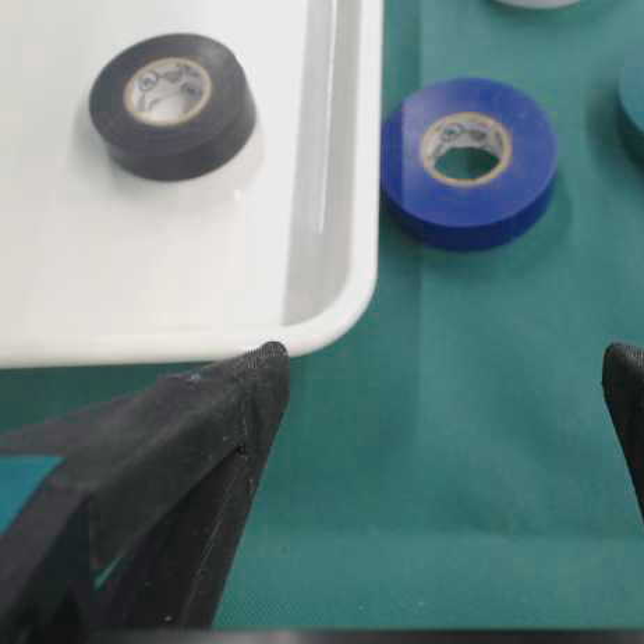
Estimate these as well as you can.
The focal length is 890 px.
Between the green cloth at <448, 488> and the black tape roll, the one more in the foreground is the green cloth.
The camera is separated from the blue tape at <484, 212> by 345 mm.
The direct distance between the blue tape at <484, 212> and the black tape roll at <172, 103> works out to 156 mm.
